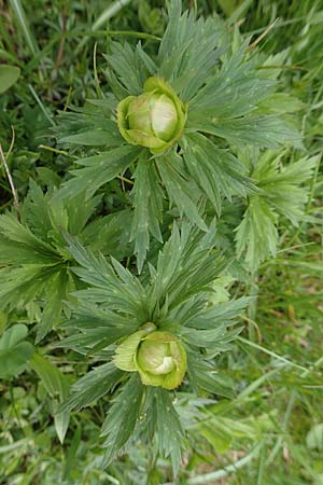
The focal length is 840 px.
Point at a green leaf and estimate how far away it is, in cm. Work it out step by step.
Pixel: (145, 208)
Edges: (140, 272), (146, 157)
Span in pixels = √((146 - 140)² + (272 - 157)²) = 115 px
True span ≈ 4.8 cm
Depth = focal length · true span / span in pixels = 840 · 4.8 / 115 = 35.1 cm
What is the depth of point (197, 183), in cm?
36.6
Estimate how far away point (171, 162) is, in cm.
35.7
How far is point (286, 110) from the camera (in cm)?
42.6
